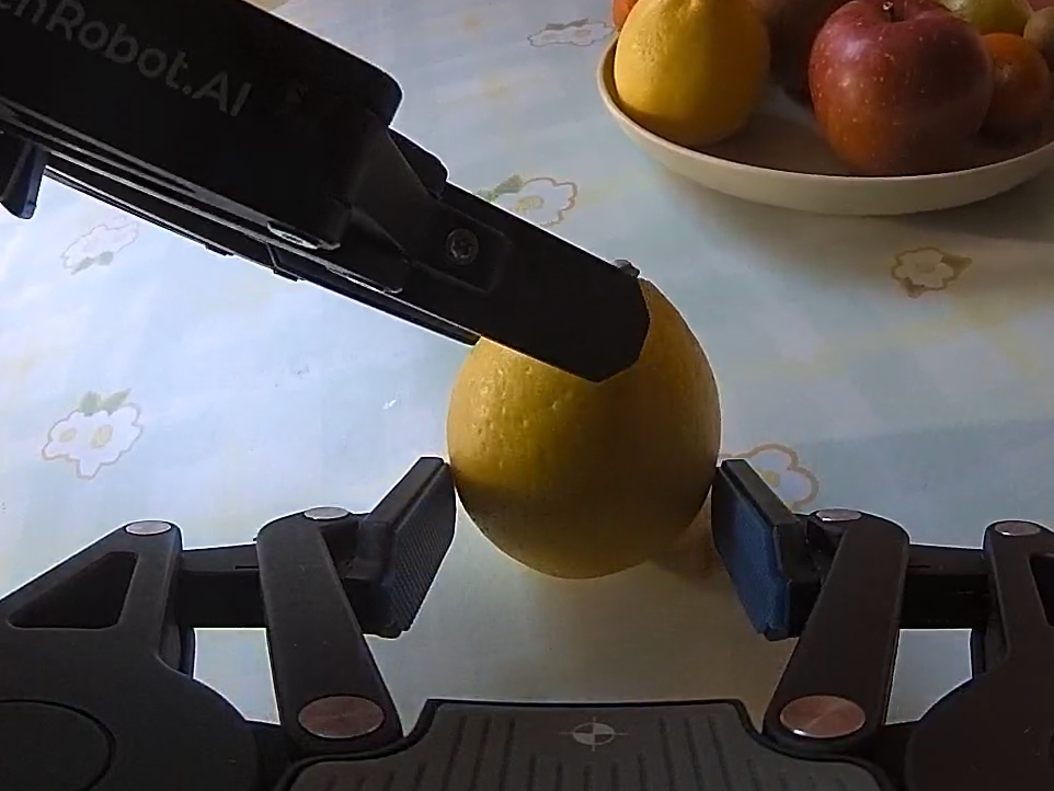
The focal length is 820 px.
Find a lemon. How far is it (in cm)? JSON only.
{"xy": [581, 477], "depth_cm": 12.5}
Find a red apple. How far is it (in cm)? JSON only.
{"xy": [897, 71], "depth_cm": 22.1}
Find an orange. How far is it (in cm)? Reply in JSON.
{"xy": [1019, 71], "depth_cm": 25.4}
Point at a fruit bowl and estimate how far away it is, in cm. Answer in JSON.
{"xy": [794, 175], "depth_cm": 23.3}
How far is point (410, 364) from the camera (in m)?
0.239
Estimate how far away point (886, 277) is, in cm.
23.3
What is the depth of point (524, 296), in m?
0.116
